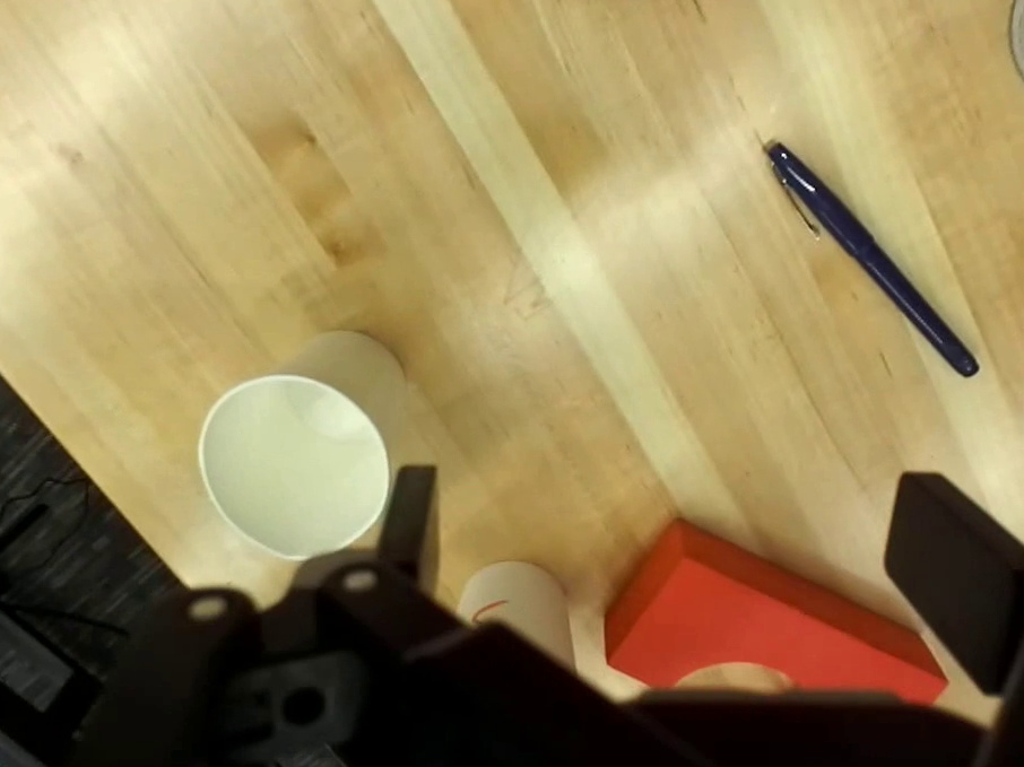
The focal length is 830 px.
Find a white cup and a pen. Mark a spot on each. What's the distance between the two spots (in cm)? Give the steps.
White cup: at (296, 433), depth ≈ 32.5 cm
Pen: at (799, 179), depth ≈ 35.0 cm
Gap in the image plane ≈ 23.2 cm
Depth gap = 35.0 − 32.5 = 2.5 cm
Total distance = √(gap in the image plane² + depth gap²) = √(23.2² + 2.5²) = 23.3 cm
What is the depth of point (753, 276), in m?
0.376
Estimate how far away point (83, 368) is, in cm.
40.7
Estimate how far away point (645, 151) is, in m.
0.358
